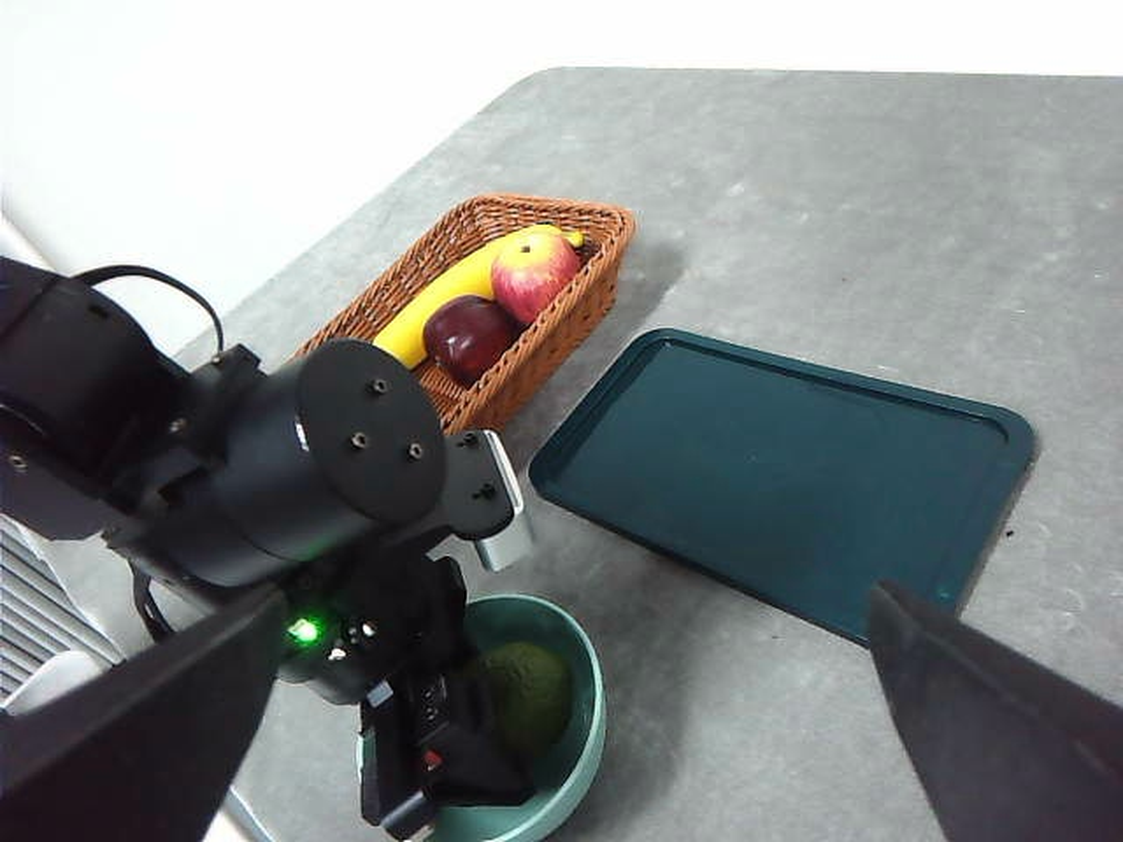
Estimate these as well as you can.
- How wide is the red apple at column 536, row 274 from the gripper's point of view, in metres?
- Probably around 0.07 metres.
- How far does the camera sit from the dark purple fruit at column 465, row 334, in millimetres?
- About 565 millimetres from the camera.
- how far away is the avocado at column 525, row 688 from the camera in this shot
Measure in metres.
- Somewhere near 0.37 metres.
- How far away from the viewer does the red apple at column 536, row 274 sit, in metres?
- Depth: 0.57 metres.
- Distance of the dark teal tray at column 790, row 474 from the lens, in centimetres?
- About 46 centimetres.
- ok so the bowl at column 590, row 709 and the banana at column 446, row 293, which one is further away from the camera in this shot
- The banana is deeper.
